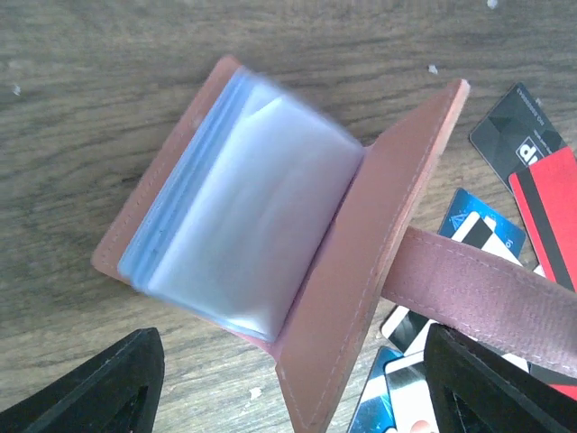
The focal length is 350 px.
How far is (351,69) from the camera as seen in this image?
17.9 centimetres

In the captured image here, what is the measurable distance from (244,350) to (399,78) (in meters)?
0.158

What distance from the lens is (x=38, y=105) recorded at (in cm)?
14.0

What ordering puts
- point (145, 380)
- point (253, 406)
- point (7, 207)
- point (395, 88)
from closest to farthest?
point (145, 380)
point (7, 207)
point (253, 406)
point (395, 88)

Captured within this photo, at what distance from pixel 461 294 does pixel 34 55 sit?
0.581ft

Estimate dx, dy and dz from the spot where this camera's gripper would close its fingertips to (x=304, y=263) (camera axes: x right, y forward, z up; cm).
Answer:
(0.4, 5.2, 1.6)

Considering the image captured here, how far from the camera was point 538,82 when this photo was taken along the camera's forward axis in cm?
21.4

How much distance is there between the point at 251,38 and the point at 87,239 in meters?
0.116

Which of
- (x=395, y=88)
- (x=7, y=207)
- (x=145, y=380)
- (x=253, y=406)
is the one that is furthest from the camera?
(x=395, y=88)

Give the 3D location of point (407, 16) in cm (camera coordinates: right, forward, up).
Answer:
(6.3, 19.1, 11.0)

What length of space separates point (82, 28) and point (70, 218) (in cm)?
8.0

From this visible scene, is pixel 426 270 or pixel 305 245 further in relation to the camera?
pixel 305 245

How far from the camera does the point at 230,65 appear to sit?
6.39 inches

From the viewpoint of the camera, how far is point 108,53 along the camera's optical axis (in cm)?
14.9

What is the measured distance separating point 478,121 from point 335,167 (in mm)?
106

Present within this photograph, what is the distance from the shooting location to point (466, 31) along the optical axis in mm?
201

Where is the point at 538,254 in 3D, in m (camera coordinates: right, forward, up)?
(0.145, 0.205, -0.021)

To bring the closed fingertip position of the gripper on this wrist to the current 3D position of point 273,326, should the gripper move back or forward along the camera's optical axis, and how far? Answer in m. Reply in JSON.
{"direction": "forward", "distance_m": 0.048}

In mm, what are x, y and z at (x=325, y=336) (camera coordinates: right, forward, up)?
(9, 99, -33)

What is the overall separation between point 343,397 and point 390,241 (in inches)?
4.44

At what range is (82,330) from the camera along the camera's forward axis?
14.0 centimetres

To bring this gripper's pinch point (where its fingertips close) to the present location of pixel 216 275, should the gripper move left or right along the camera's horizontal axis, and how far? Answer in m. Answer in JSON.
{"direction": "left", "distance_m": 0.029}

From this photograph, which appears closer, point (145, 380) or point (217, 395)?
point (145, 380)

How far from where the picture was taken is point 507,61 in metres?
0.208

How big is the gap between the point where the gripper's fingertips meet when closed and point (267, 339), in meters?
0.053

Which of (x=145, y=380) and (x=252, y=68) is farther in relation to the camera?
(x=252, y=68)

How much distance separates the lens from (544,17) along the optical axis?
218 millimetres
